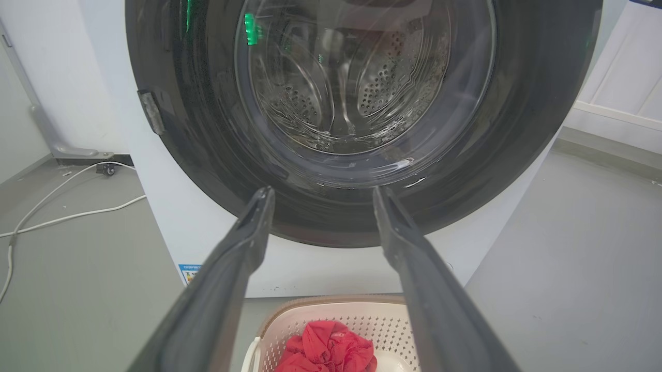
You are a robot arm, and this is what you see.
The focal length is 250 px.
Measured from the camera, the white boxy front-loading washing machine seen at column 171, row 216 is 40.0 cm away.
The vector from point column 508, row 80 to the white boxy front-loading washing machine seen at column 171, row 216 has a length of 50.4 cm.
The vector from point column 178, row 216 to point column 54, row 206 has a length of 76.1 cm.
Point column 336, row 350 lies at roughly 42.1 cm from the camera.
Point column 489, row 75 sits 30.5 cm from the camera.
Measured point to point, point column 312, row 251 and point column 132, row 274 are 48.5 cm apart.
